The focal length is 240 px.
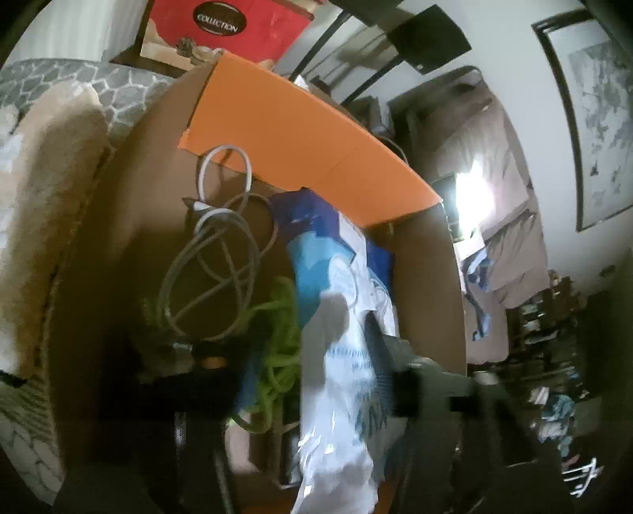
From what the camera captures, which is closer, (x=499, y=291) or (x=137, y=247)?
(x=137, y=247)

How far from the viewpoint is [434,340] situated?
7.94 inches

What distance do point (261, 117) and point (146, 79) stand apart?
0.154m

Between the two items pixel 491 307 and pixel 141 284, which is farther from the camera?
pixel 491 307

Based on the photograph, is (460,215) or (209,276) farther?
(460,215)

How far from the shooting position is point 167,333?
11.6 cm

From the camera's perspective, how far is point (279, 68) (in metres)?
0.720

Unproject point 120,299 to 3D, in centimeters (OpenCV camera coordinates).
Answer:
(-11.4, 2.6, 10.9)

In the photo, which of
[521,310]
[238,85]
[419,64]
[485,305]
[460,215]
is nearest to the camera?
[238,85]

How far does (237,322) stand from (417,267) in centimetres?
18.2

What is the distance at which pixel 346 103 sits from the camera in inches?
31.31

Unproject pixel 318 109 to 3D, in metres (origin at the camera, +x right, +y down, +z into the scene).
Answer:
(0.003, -0.095, 0.140)

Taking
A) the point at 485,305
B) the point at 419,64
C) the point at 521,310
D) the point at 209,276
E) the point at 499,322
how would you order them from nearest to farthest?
the point at 209,276 → the point at 419,64 → the point at 485,305 → the point at 499,322 → the point at 521,310

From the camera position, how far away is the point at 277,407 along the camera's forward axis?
0.136 meters

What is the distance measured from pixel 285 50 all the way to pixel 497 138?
76.0 centimetres

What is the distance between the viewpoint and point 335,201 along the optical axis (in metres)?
0.233

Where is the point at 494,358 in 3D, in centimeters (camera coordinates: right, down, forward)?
(124.7, 71.6, 123.8)

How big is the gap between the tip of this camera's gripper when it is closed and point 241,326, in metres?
0.049

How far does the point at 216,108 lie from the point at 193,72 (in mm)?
50

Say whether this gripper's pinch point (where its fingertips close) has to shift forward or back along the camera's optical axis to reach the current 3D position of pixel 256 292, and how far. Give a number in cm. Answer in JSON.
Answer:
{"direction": "forward", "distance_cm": 4.1}

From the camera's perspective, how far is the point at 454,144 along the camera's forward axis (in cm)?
66.4

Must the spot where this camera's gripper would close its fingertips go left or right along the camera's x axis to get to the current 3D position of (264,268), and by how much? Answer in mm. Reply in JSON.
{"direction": "left", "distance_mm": 37}

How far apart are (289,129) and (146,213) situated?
0.114m

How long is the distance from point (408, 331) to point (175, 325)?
0.206m

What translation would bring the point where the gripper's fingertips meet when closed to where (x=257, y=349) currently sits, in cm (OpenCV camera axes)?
(-2.1, 0.0, -4.6)

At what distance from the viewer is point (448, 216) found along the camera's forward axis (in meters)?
0.442

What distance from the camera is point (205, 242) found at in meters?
0.147
